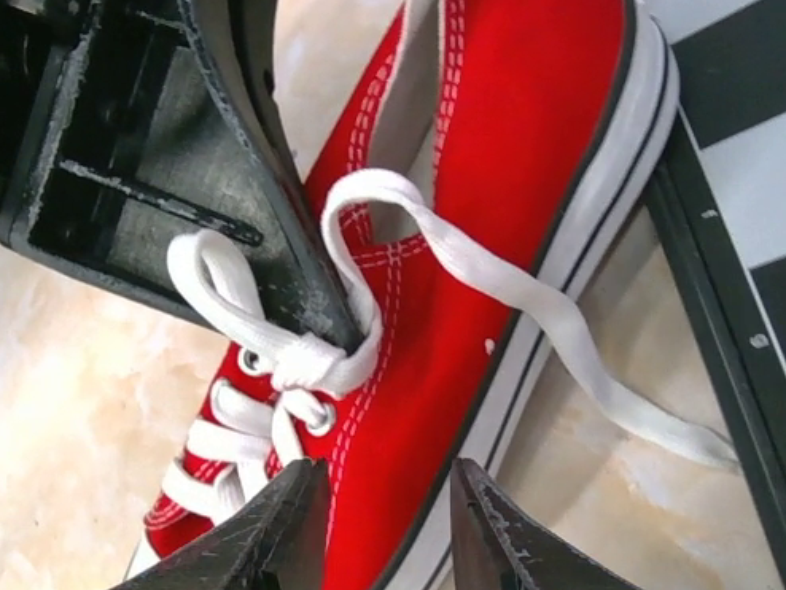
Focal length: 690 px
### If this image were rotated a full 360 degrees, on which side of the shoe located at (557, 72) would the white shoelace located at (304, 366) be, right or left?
left

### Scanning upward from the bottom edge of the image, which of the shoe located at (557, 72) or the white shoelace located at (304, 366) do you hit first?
the white shoelace

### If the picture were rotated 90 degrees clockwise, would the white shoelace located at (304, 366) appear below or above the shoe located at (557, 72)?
above

